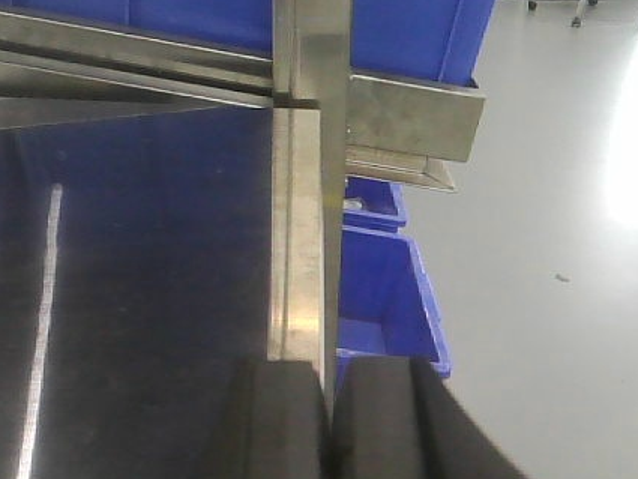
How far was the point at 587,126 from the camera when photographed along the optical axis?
9.635 ft

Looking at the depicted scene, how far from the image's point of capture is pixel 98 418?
301 mm

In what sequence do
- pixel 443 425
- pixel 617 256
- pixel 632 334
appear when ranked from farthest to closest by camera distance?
pixel 617 256, pixel 632 334, pixel 443 425

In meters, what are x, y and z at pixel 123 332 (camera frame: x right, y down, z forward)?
(-0.090, 0.043, 0.349)

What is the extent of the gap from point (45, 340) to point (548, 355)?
1500 mm

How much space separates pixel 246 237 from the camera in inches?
17.09

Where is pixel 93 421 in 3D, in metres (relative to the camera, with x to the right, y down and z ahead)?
(-0.089, 0.072, 0.300)

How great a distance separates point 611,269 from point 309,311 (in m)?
1.811

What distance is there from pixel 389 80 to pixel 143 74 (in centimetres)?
21.9

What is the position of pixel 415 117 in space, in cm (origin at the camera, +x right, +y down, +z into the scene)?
(9.0, -11.4, 69.0)

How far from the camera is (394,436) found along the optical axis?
0.098 m

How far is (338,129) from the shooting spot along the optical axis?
0.651m

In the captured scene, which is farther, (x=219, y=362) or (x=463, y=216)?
(x=463, y=216)

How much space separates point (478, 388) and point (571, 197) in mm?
1037

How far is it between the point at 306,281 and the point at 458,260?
1659 millimetres

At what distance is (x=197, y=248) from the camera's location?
1.380ft

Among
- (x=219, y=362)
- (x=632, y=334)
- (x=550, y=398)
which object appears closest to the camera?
(x=219, y=362)

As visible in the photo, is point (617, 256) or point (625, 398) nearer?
point (625, 398)

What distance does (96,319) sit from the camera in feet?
1.170

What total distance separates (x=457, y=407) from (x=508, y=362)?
63.91 inches

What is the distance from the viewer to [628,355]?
1689 mm

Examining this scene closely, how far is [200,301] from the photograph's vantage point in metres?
0.377

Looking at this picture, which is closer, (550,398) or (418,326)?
(418,326)
